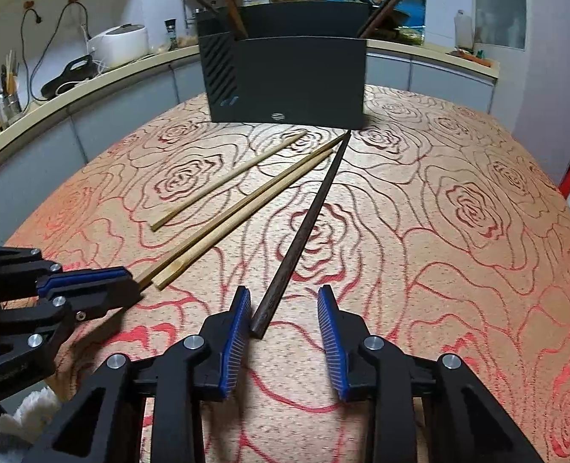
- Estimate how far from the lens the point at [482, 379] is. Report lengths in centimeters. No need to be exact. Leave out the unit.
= 9
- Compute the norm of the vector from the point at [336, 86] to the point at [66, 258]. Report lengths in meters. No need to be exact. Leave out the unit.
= 0.32
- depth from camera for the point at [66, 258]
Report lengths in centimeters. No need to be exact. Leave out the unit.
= 16
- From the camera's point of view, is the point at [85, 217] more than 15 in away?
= No.
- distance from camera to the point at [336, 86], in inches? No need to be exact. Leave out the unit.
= 10
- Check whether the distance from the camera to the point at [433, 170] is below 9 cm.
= No.
